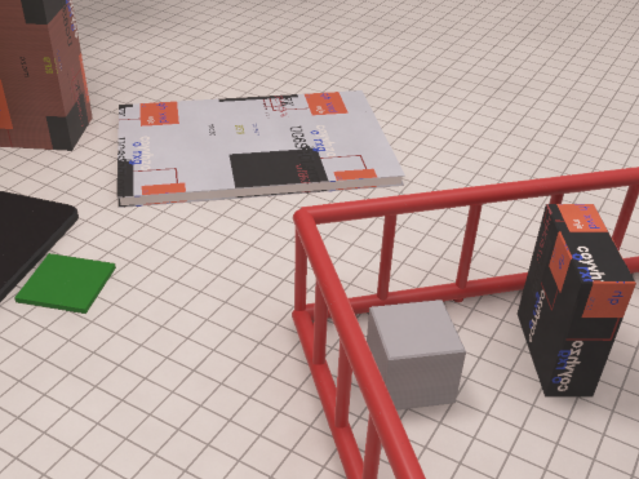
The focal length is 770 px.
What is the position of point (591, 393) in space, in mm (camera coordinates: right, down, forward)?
(154, 87, 435)

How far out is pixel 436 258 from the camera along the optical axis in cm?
53.8

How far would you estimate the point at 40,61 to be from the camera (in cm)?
59.5

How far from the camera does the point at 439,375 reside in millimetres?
412

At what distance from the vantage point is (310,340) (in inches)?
17.71

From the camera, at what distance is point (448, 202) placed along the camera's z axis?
0.447 metres

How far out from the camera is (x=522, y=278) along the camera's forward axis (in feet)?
1.653

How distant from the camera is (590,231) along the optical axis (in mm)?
421

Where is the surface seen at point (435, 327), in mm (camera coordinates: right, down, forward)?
(63, 48, 419)

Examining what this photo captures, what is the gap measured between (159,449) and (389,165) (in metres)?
0.310

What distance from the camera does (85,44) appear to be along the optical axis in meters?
0.816

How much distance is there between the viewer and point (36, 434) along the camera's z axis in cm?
40.3

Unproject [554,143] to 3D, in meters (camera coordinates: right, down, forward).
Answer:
(0.201, -0.081, 0.674)
